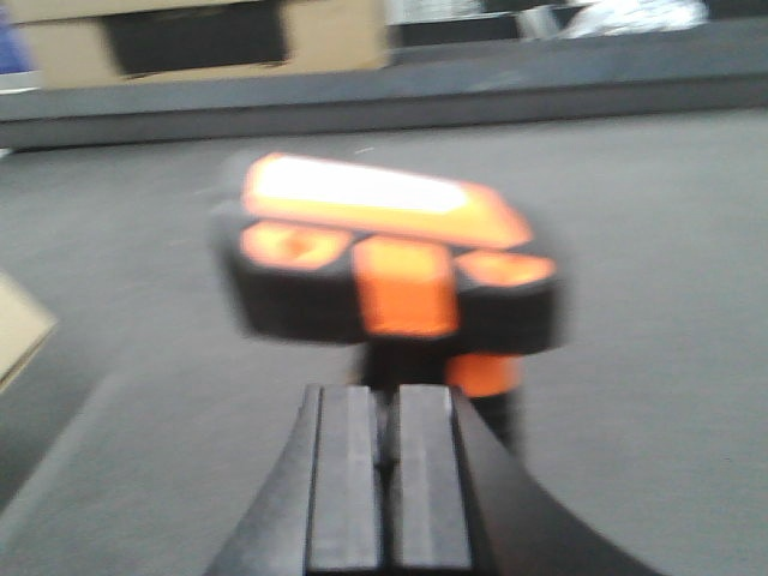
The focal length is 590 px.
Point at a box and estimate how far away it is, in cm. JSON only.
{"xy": [87, 42], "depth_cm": 75.9}
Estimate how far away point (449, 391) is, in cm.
11.8
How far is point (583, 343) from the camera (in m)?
0.379
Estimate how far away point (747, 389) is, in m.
0.332
